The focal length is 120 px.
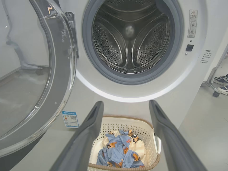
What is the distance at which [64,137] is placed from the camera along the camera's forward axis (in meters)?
0.596

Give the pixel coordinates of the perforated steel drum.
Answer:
[128, 42]

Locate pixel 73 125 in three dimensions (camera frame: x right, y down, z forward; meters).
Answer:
(-0.195, 0.195, 0.606)

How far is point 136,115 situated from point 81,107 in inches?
9.75

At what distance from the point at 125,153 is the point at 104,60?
35.4 cm

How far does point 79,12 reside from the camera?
35.4 centimetres

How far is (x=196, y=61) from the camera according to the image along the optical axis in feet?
1.276

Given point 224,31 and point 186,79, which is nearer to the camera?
point 224,31

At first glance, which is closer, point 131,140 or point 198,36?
point 198,36

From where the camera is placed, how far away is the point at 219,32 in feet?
1.080

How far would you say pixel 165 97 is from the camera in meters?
0.475

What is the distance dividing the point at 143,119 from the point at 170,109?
0.126 metres

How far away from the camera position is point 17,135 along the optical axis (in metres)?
0.178

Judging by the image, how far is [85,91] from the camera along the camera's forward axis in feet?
1.620

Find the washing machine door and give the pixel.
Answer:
[19,82]

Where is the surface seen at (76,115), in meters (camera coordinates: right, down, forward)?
(-0.170, 0.138, 0.569)

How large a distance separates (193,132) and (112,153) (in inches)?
19.49

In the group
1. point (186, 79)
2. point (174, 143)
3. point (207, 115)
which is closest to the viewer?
point (174, 143)

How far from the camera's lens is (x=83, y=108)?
544mm
